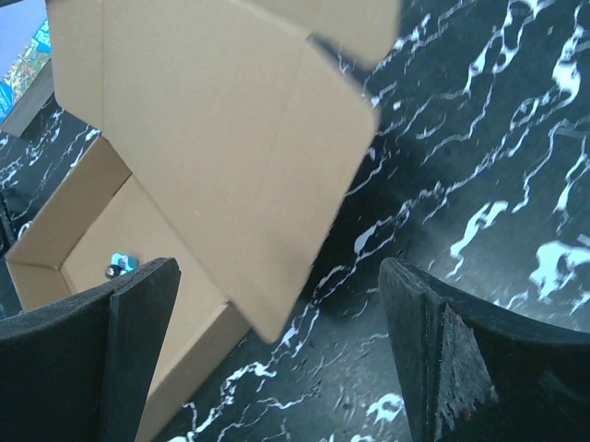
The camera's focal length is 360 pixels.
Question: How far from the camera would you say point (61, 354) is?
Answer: 7.4 cm

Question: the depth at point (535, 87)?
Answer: 27.0 cm

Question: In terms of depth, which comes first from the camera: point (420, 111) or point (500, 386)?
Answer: point (500, 386)

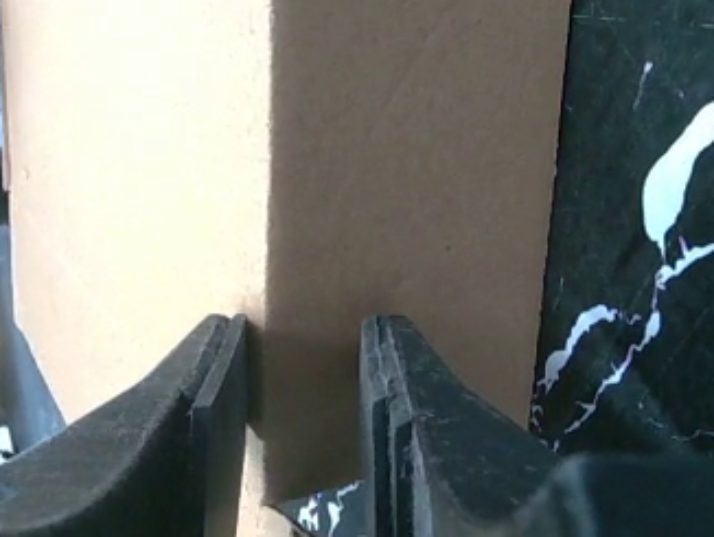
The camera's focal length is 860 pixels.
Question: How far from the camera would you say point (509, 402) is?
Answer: 17.3 cm

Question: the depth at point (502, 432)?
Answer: 9.0 cm

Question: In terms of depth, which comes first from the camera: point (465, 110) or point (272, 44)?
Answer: point (272, 44)

